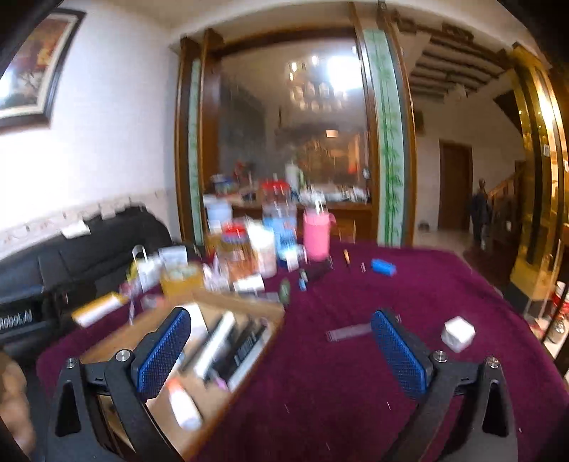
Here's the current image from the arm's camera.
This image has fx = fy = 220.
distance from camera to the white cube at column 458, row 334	0.23 m
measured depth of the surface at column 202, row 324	0.31 m
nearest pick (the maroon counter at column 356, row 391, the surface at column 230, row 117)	the maroon counter at column 356, row 391
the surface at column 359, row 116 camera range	1.23 m
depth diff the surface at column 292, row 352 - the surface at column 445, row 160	-3.18 m
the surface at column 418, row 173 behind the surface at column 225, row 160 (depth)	2.09 m
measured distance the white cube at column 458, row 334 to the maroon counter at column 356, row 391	0.19 m
